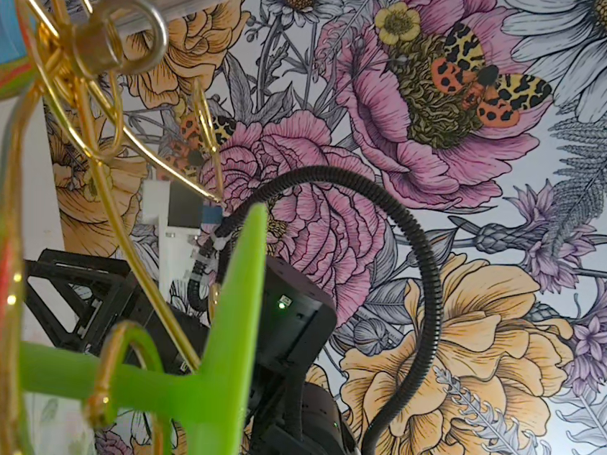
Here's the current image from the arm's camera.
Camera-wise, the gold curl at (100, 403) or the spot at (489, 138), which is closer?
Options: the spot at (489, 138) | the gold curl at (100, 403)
the gold curl at (100, 403)

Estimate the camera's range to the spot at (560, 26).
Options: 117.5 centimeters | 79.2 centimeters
79.2 centimeters

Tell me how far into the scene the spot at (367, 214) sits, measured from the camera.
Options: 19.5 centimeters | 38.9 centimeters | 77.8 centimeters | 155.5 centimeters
77.8 centimeters

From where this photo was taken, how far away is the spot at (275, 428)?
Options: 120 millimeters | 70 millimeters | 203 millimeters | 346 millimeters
346 millimeters

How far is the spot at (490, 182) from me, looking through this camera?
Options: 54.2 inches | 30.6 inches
30.6 inches

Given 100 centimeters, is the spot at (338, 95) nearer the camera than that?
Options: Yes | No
Yes

